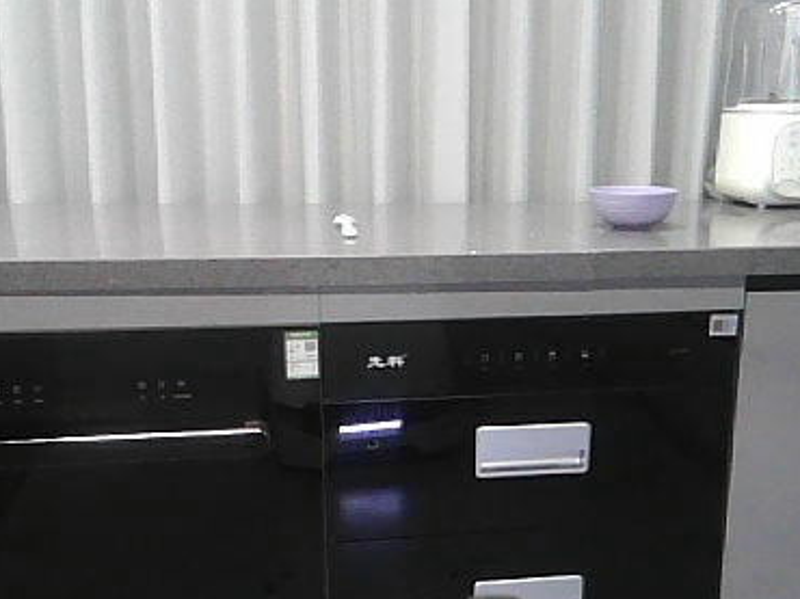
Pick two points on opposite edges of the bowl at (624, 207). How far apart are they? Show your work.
Actual span ≈ 11.1 cm
Endpoints: (595, 207), (671, 207)
Apparent span = 671 - 595 = 76 px
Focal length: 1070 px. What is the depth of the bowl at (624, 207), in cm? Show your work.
Depth = focal length * actual span / apparent span = 1070 * 11.1 / 76 = 156.3 cm
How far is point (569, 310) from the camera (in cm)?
144.6
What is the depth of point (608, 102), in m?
2.03
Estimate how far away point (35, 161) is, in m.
1.91
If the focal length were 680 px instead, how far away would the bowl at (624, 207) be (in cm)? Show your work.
Depth = focal length * actual span / apparent span = 680 * 11.1 / 76 = 99.3 cm
